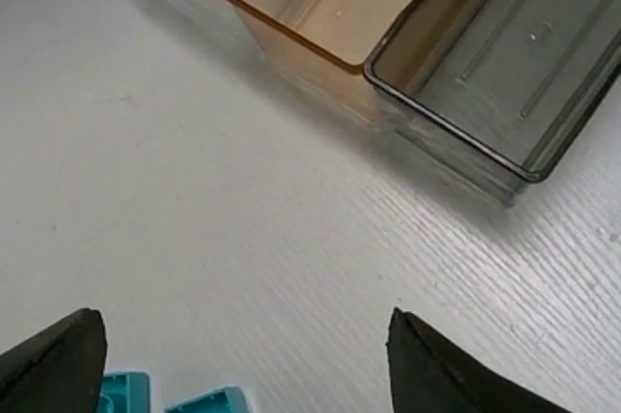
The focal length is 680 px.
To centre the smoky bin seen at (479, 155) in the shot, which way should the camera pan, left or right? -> Right.
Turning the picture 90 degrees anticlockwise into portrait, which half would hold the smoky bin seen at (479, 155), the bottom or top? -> Top.
